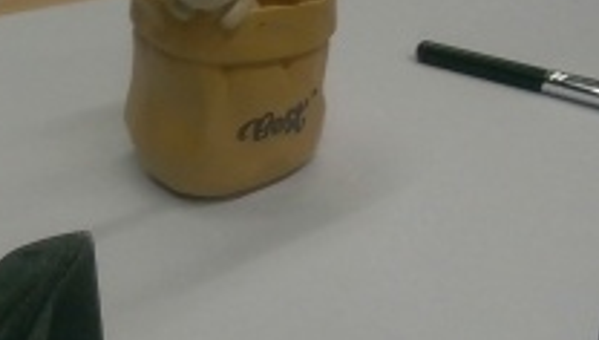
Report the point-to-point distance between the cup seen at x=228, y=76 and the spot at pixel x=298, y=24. 3.1 centimetres
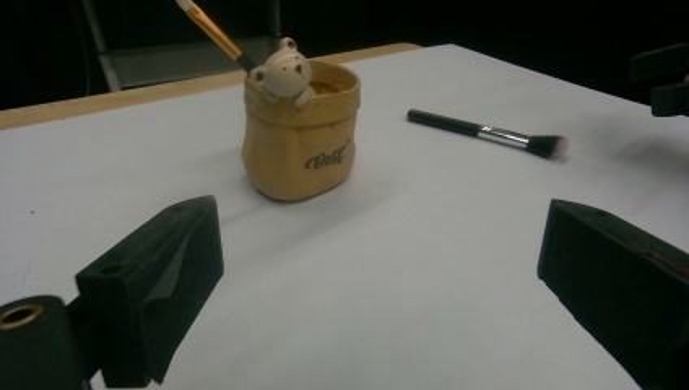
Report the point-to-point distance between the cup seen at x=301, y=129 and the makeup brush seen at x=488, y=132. 21.1 centimetres
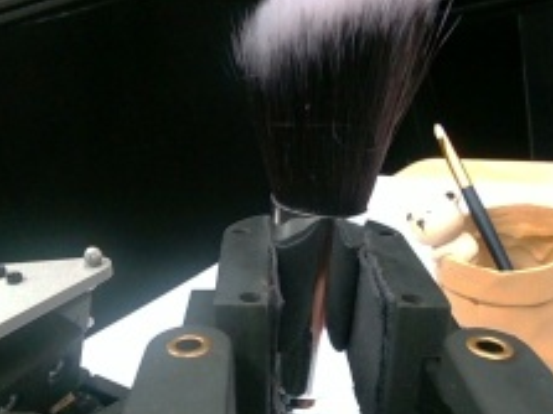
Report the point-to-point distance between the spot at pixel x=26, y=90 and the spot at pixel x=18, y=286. 101.7 centimetres
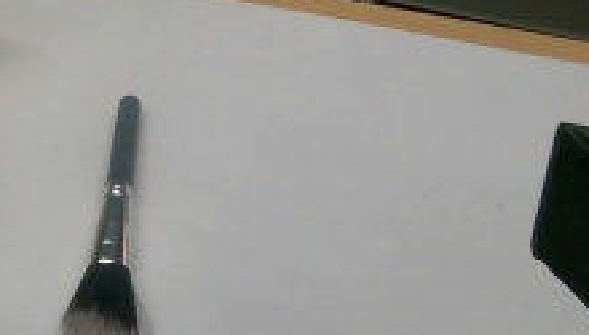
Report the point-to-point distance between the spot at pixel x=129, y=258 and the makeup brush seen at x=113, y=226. 1.4 centimetres
